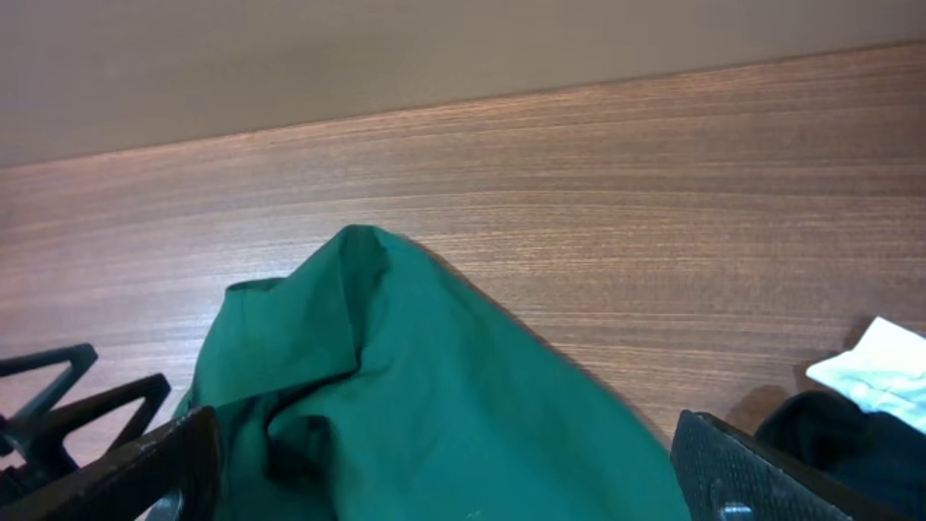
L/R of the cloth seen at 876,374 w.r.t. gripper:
right
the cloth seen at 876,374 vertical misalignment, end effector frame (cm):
down by 11
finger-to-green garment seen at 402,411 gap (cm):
26
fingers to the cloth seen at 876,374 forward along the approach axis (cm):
16
